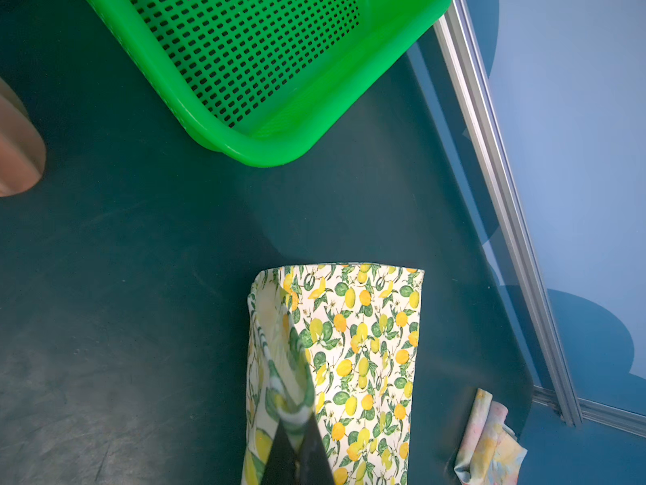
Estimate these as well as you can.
the surface at (540, 341) z distance from camera = 646 millimetres
viewer distance to the surface at (179, 184) = 233 millimetres
the surface at (497, 75) z-depth = 422 millimetres
